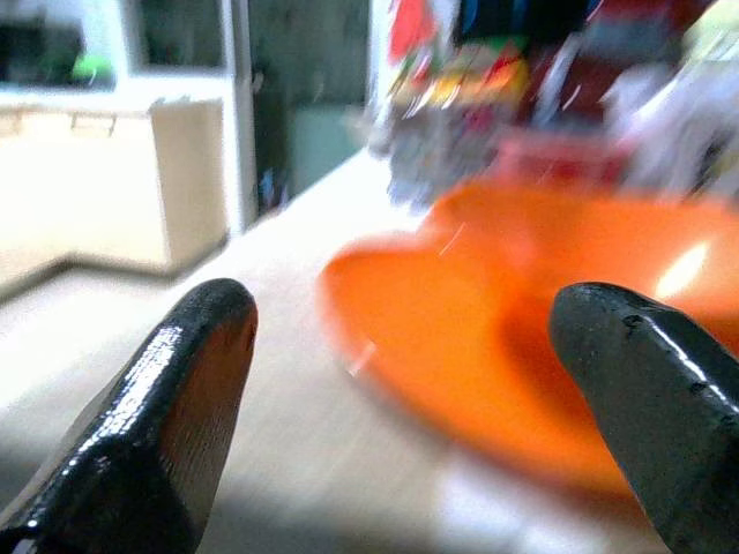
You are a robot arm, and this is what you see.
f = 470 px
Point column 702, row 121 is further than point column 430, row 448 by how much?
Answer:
18cm
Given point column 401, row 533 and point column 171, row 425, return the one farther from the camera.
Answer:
point column 401, row 533
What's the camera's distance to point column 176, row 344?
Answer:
7cm
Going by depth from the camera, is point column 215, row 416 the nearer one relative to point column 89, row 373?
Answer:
yep
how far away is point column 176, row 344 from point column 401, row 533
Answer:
12cm
